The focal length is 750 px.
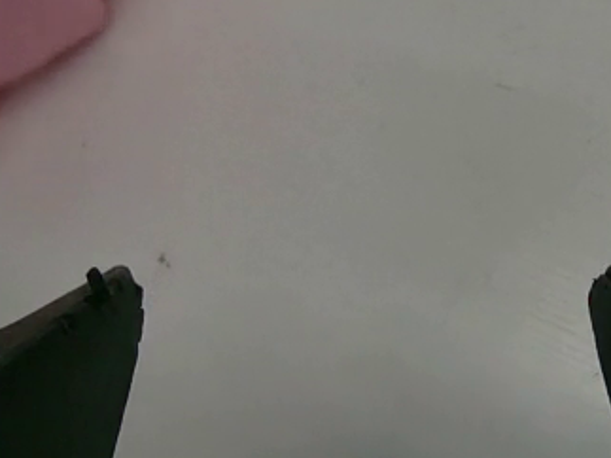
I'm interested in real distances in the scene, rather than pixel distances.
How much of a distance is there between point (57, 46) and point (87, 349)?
0.384m

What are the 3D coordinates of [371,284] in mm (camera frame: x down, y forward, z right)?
(27, 370, 33)

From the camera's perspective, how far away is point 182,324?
0.405 metres

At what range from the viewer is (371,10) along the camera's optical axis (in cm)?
40.8

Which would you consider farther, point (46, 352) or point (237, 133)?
point (237, 133)

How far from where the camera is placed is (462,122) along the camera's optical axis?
1.218 feet

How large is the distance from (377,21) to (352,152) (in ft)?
0.252

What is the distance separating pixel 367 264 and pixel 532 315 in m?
0.084

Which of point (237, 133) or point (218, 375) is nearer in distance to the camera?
point (218, 375)

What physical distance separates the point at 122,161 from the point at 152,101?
0.040 meters

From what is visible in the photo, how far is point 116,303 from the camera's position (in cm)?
13.6

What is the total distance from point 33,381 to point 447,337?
10.49 inches

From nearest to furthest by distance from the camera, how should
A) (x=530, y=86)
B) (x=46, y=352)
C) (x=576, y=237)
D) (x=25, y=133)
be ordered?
1. (x=46, y=352)
2. (x=576, y=237)
3. (x=530, y=86)
4. (x=25, y=133)

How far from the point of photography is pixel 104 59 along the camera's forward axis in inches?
18.54

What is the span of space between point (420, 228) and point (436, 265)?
2.1 centimetres

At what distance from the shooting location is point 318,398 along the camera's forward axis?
367mm

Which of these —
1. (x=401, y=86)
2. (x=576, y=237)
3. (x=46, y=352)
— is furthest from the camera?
(x=401, y=86)

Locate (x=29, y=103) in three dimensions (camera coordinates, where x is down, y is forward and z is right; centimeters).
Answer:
(-8.1, 48.5, -17.5)

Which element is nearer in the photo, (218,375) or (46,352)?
(46,352)

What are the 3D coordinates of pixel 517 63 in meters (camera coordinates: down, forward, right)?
(-0.085, 0.367, 0.108)

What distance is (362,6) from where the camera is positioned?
41.0 centimetres

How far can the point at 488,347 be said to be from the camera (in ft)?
1.119

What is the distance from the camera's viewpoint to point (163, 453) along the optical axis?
15.39 inches
